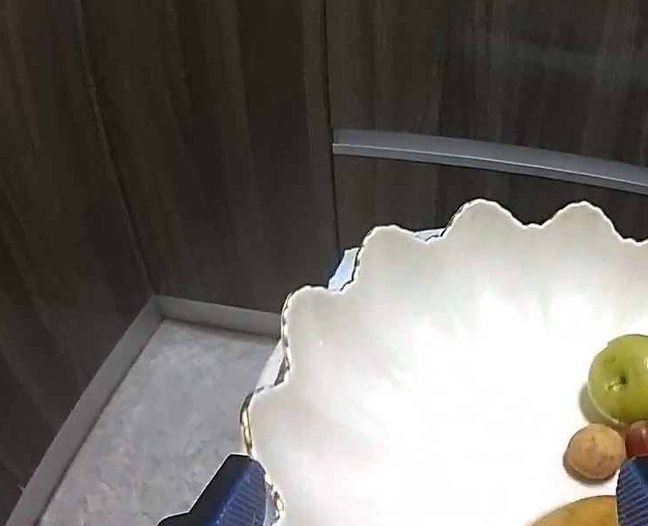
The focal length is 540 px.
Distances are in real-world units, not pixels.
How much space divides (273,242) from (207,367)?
287 millimetres

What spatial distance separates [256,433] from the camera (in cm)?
18.8

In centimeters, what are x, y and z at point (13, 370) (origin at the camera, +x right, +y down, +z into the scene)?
(-45.3, 13.5, 67.6)

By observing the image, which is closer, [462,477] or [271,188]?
[462,477]

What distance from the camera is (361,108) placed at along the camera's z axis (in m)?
0.656

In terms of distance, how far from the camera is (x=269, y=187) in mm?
776

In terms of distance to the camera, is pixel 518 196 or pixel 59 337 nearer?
pixel 518 196

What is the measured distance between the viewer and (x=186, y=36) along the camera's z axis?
66.7cm

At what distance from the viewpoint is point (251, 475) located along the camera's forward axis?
107mm

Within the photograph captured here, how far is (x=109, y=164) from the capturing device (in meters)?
0.839

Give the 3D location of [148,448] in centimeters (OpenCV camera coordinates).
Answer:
(-30.6, 29.7, 84.2)

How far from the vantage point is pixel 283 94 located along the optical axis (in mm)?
678

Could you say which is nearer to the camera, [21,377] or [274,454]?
[274,454]

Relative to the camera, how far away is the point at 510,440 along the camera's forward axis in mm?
245

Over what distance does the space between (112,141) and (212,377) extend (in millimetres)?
442

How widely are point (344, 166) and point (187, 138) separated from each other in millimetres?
243

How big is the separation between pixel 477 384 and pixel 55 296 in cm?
69.3

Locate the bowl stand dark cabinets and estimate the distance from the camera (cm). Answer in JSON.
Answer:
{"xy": [536, 29], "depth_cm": 52.3}
